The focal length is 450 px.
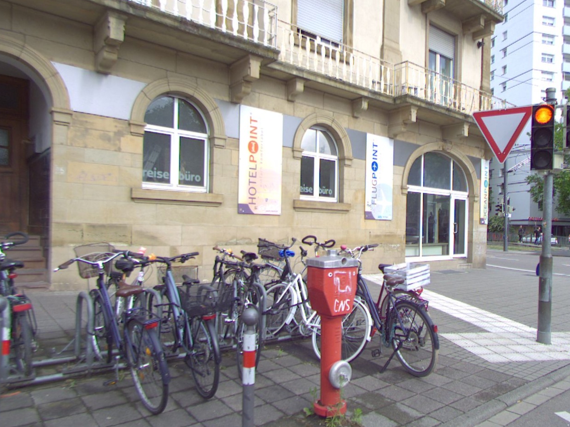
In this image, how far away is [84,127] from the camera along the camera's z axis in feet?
26.2

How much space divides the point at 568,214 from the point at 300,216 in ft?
232

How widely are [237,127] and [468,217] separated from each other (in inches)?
370

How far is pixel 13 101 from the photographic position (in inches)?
390

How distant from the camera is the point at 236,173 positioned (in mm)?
9658

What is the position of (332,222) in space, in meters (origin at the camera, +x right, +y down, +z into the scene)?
(1.19, 0.21, 11.25)

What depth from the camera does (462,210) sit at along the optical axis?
1558 centimetres

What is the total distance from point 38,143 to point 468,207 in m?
12.7

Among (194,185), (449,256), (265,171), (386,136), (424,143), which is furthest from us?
(449,256)

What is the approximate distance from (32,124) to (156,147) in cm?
244

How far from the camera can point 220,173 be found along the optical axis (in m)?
9.45

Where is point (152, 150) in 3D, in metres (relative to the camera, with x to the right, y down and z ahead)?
(-3.04, -1.40, 10.92)

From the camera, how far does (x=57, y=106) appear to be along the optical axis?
7.68m

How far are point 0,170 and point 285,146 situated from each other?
578 cm

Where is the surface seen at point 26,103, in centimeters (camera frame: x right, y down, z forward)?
(-529, -217, 997)

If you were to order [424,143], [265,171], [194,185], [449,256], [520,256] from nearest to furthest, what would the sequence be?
[194,185] → [265,171] → [424,143] → [449,256] → [520,256]

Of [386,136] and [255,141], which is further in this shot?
[386,136]

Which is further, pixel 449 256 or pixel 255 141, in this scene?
pixel 449 256

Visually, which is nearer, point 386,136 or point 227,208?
point 227,208

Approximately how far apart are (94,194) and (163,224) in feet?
4.20

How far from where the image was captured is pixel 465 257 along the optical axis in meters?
15.1

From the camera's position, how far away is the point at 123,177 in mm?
8354

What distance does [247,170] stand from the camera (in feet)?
32.2
